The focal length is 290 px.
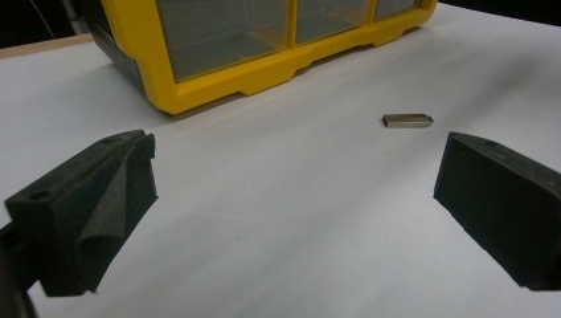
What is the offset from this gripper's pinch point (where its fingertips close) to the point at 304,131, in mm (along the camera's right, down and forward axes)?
(14, -16, 114)

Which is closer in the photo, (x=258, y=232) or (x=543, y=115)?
(x=258, y=232)

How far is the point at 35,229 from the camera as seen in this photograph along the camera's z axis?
54 millimetres

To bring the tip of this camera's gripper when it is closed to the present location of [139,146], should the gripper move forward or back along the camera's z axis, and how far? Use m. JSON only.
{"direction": "back", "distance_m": 0.026}

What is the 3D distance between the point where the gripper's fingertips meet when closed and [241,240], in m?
0.068

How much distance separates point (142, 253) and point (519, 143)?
10.59 inches

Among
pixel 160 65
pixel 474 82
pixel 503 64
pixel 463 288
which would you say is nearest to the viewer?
pixel 463 288

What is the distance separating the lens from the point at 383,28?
13.18 inches

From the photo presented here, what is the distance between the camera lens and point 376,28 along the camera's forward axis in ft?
1.078

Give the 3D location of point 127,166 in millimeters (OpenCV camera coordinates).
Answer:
(-40, 2, 75)

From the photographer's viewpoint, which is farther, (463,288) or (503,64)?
(503,64)

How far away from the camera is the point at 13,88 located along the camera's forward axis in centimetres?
25.5

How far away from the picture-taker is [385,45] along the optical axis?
35.5 centimetres

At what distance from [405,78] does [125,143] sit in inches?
11.20

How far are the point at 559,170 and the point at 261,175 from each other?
205 mm

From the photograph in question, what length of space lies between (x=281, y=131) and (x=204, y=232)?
99 millimetres

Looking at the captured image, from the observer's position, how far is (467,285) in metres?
0.135

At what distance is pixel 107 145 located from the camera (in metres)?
0.077

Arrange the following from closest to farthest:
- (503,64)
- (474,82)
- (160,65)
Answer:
(160,65)
(474,82)
(503,64)

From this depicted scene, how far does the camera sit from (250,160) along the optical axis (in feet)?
0.640

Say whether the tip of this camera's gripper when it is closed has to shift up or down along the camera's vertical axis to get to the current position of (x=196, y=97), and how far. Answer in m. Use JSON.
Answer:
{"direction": "up", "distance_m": 0.043}

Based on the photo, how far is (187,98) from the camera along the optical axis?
0.214 meters

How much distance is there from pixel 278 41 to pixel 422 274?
0.213 meters

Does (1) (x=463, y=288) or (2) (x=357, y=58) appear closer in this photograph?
(1) (x=463, y=288)

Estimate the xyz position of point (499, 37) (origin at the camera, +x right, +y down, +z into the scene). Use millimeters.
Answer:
(298, -166, 388)

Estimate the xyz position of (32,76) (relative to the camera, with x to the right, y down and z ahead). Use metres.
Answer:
(-0.237, -0.079, 0.272)

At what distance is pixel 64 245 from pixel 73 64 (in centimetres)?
31.5
